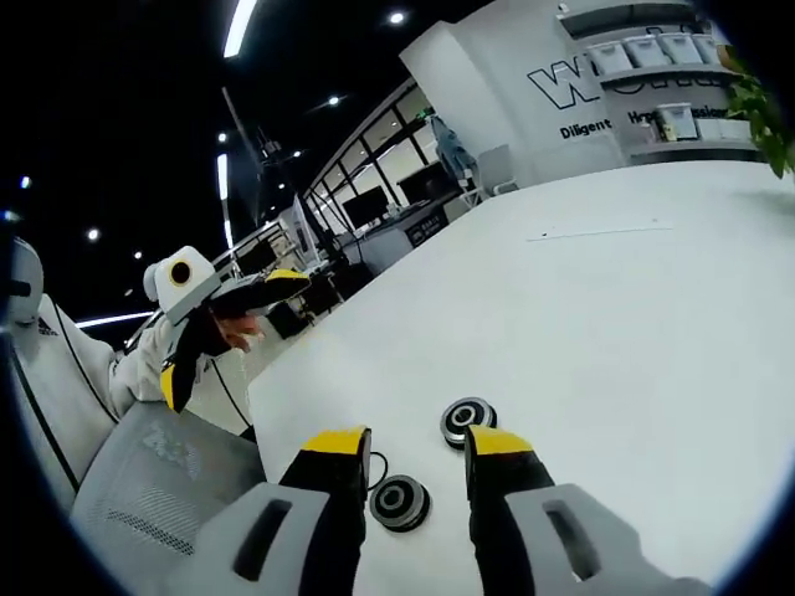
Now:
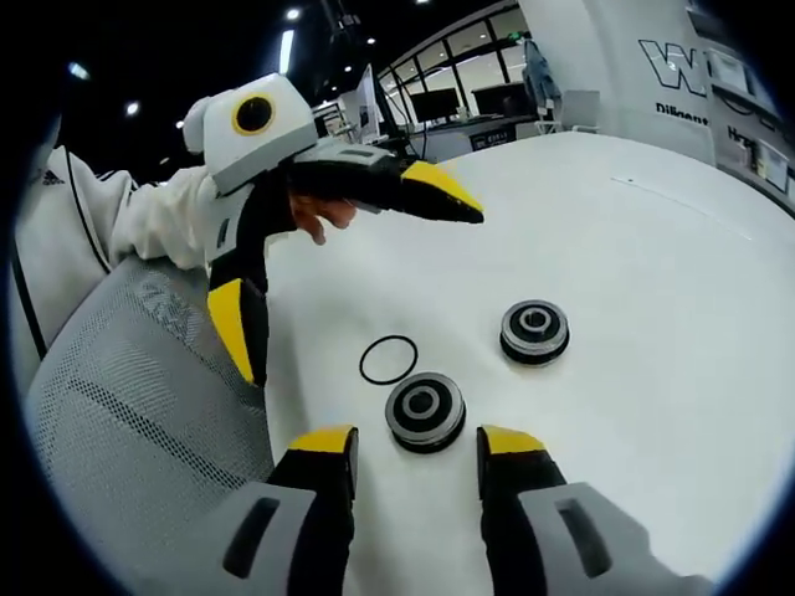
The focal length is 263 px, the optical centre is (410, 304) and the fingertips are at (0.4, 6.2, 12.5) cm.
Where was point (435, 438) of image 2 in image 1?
[408, 519]
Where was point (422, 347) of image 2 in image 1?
[389, 456]
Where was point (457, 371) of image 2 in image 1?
[415, 469]
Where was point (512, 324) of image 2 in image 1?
[447, 424]
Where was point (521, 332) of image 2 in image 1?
[454, 428]
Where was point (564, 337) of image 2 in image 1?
[491, 419]
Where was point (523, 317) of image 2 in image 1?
[454, 417]
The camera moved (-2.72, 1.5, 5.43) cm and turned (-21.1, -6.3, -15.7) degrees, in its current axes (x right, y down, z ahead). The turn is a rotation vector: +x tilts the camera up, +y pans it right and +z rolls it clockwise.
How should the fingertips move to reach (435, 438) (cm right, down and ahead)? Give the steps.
Same point in image 1: (408, 519)
Lens distortion: too large to triangulate
Estimated depth ≈ 11.4 cm
Right of the camera ≈ 1.2 cm
Down from the camera ≈ 6.4 cm
From the fingertips = (right, down, depth) - fingertips = (1.2, 6.4, 11.4) - (0.4, 6.2, 12.5) = (0.8, 0.2, -1.1) cm
Between the fingers? yes
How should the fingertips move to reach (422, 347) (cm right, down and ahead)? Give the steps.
Same point in image 1: (389, 456)
Lens distortion: too large to triangulate
Estimated depth ≈ 18.1 cm
Right of the camera = (x - centre x) × depth / focal length = (422 - 410) × 18.1 / 263 = 0.8 cm
Down from the camera = (y - centre y) × depth / focal length = (347 - 304) × 18.1 / 263 = 3.0 cm
From the fingertips = (right, down, depth) - fingertips = (0.8, 3.0, 18.1) - (0.4, 6.2, 12.5) = (0.4, -3.2, 5.6) cm
Between the fingers? no
